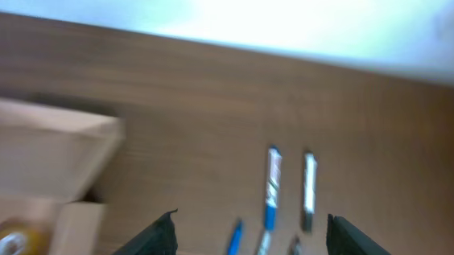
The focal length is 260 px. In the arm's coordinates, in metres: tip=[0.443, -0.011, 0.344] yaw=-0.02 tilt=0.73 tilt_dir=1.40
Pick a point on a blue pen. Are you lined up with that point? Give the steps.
Blue pen: at (274, 154)
Going straight down, the gripper lands at: (223, 214)
Gap right in the picture ≈ 0.085 m
Gap up in the picture ≈ 0.105 m
Picture right, in the arm's axes = (cos(yaw), sin(yaw)) = (cos(-0.02), sin(-0.02)) = (1.000, -0.020)
Picture up, in the arm's axes = (-sin(yaw), cos(yaw)) = (0.020, 1.000)
Move = gap right × picture right + gap up × picture up = 0.085 × (1.000, -0.020) + 0.105 × (0.020, 1.000) = (0.087, 0.103) m
New position = tip + move = (0.443, -0.011) + (0.087, 0.103) = (0.530, 0.092) m
Distance to move = √(0.087² + 0.103²) = 0.135 m
Lined up (within 0.02 m)? 0.135 ≥ 0.02, so no
